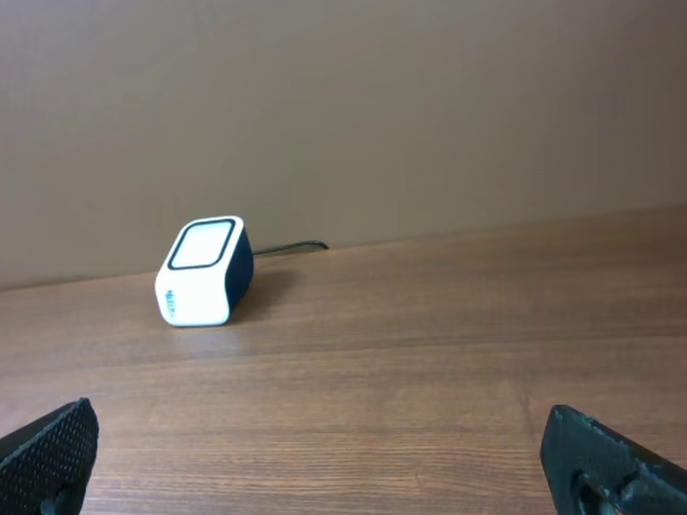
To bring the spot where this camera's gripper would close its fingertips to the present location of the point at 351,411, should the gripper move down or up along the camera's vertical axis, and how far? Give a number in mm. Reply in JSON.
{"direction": "down", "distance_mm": 85}

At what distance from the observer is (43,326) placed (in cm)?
59.5

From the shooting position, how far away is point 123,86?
0.568 meters

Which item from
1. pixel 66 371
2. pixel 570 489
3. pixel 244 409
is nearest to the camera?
pixel 570 489

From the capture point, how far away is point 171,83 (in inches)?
22.11

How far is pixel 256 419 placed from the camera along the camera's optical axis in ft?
1.219

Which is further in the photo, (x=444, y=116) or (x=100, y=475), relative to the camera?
(x=444, y=116)

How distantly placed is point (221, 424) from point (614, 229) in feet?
1.568

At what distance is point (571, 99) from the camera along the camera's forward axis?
0.529 metres

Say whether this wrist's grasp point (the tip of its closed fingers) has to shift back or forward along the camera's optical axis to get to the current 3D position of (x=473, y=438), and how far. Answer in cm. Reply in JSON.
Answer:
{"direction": "forward", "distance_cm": 22.5}

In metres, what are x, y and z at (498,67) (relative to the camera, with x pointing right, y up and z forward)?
(0.171, 0.210, 0.520)

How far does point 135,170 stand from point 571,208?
1.885 ft

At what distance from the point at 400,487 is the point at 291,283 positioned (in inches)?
12.63

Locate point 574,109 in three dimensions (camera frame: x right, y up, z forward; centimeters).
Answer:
(26.0, 16.7, 53.4)

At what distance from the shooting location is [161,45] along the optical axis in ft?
1.770

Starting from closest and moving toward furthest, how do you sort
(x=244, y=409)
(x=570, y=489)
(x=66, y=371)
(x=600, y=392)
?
(x=570, y=489), (x=600, y=392), (x=244, y=409), (x=66, y=371)

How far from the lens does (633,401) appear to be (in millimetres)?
325

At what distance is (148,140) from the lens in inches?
23.64

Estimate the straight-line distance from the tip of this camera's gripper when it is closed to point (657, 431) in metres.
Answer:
0.299

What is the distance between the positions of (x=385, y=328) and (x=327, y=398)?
0.104 meters

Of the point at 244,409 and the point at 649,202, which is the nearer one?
the point at 244,409

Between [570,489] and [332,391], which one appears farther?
[332,391]

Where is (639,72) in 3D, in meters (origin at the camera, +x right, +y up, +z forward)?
(0.316, 0.199, 0.510)

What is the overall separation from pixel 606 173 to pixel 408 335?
1.086 ft

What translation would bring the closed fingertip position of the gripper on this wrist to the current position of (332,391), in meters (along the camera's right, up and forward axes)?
(-0.004, -0.077, 0.292)

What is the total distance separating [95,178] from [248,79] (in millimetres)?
271

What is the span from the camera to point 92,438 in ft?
0.301
